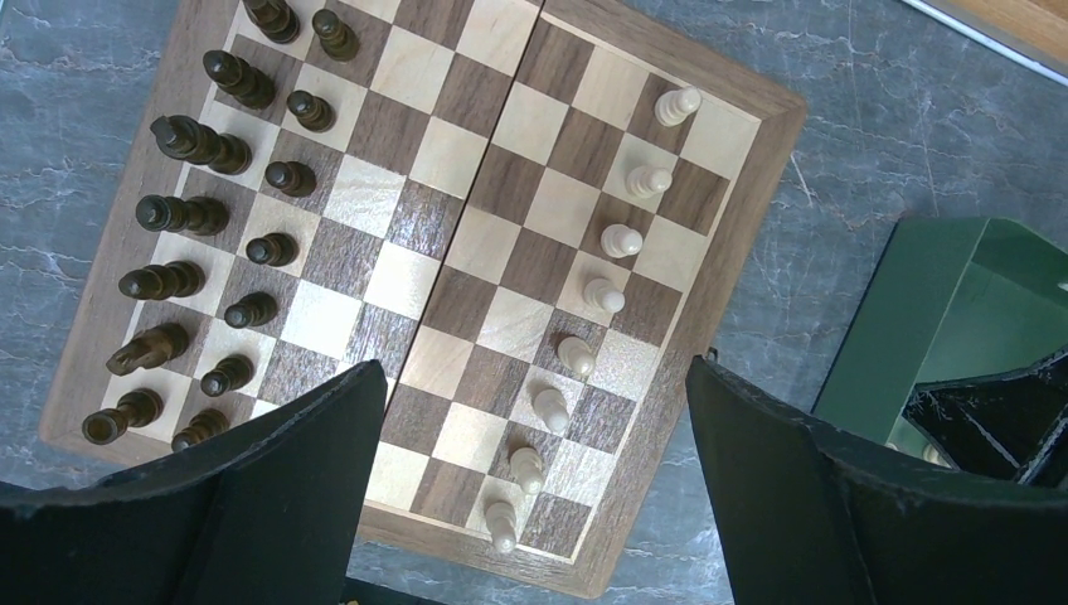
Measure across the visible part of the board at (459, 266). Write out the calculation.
Real size: about 28.4 cm
Opposite edges: (131, 155), (705, 349)
Size in the image = sqrt((705 - 131)^2 + (349 - 155)^2) = 606 px
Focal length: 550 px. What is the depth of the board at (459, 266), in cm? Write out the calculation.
Distance from the camera = focal length * real size / size in the image = 550 * 28.4 / 606 = 25.8 cm
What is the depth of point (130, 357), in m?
0.213
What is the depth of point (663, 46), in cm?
26.0
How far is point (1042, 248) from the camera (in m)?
0.268
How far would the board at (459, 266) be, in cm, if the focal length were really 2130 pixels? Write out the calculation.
Distance from the camera = focal length * real size / size in the image = 2130 * 28.4 / 606 = 99.8 cm
